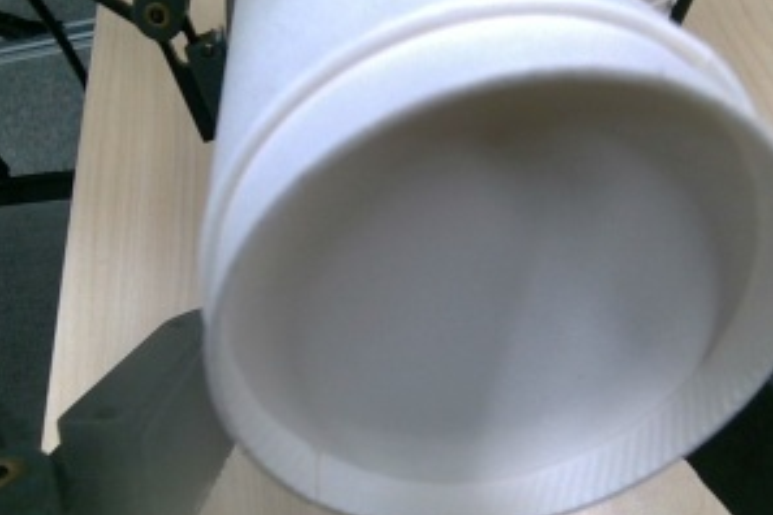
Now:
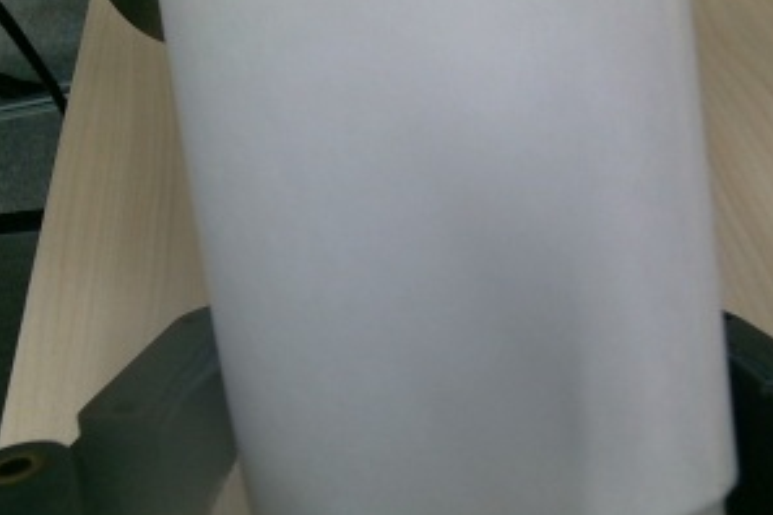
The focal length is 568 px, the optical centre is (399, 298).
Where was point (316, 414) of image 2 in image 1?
[359, 461]
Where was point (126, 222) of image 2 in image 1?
[152, 204]
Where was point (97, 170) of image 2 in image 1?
[121, 149]
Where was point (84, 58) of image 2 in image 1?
[101, 28]
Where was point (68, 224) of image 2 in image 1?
[97, 206]
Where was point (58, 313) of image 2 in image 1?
[93, 295]
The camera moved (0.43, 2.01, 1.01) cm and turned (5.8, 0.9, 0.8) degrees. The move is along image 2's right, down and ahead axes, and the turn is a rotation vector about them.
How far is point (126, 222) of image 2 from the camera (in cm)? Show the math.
Match in image 1: (152, 204)
Lens distortion: small
Without the rotation = (152, 204) rotated by (-5.8, -0.9, -0.8) degrees = (143, 265)
Parallax in y = 265 - 222 = 43 px
Pixels from centre = 265 - 298 = -33 px
Depth = (focal length * move down - pixels from centre * move ahead) / parallax = (568 * 2.01 - (-33) * 1.01) / 43 = (1141.68 - (-33.33)) / 43 = 1175.01 / 43 = 27.3 cm
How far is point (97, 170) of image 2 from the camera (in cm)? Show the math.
Match in image 1: (121, 149)
Lens distortion: small
Without the rotation = (121, 149) rotated by (-5.8, -0.9, -0.8) degrees = (114, 212)
Parallax in y = 212 - 170 = 42 px
Pixels from centre = 212 - 298 = -86 px
Depth = (focal length * move down - pixels from centre * move ahead) / parallax = (568 * 2.01 - (-86) * 1.01) / 42 = (1141.68 - (-86.86)) / 42 = 1228.54 / 42 = 29.3 cm
